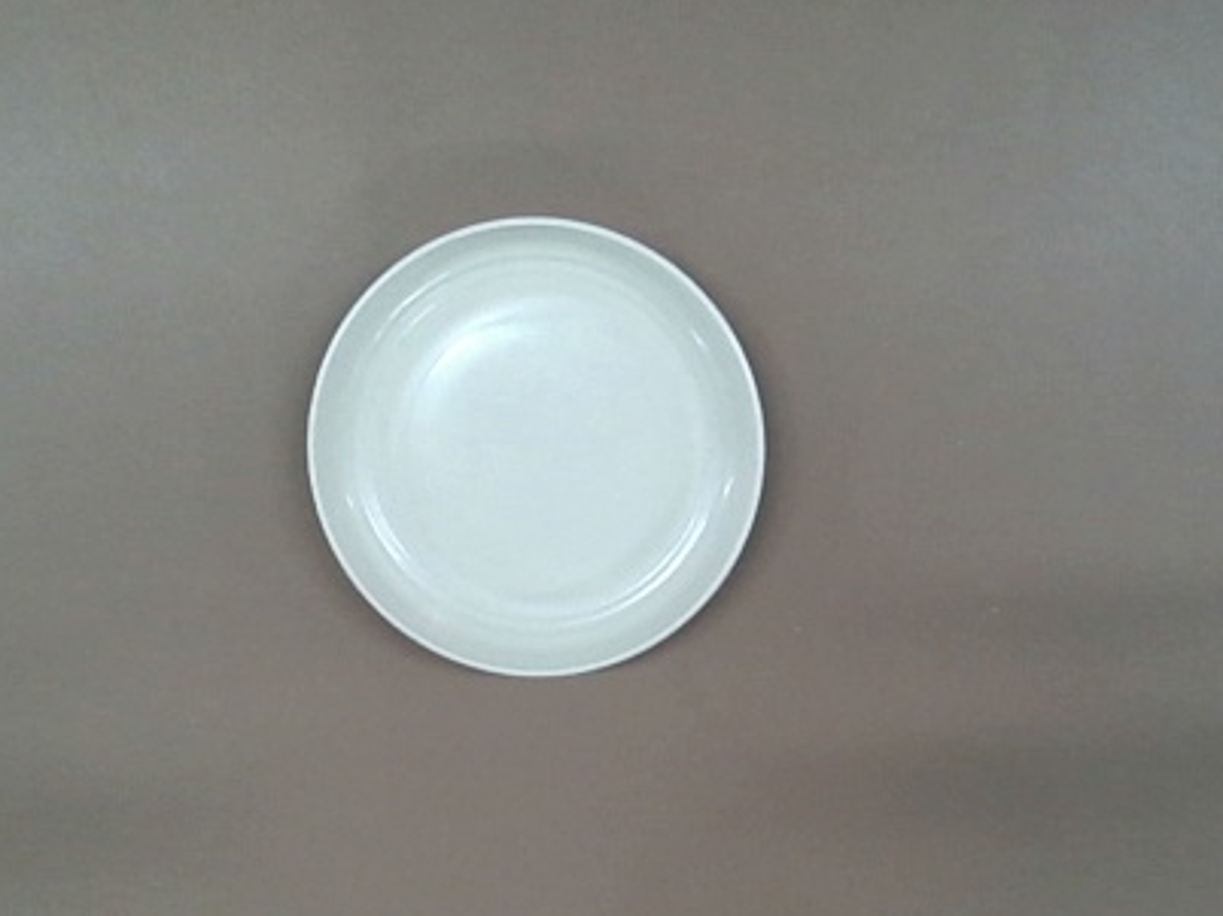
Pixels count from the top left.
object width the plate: 7.8 inches
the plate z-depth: 20.8 inches
